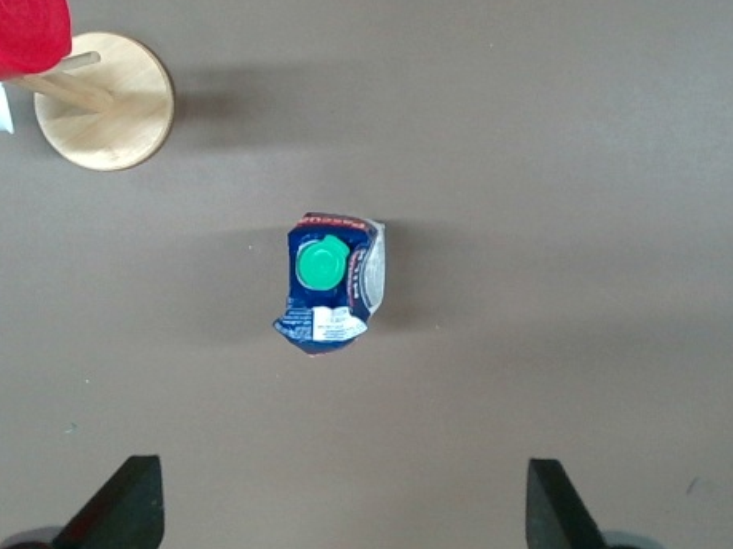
Question: Estimate the real-world distance between the spot at pixel x=154, y=123 and the spot at pixel x=302, y=476.
Answer: 36.9 cm

Question: How far does the camera sit from the spot at pixel x=473, y=479?
Answer: 62.1 cm

Question: Depth to the spot at pixel x=136, y=358, please.
Answer: 61.0 cm

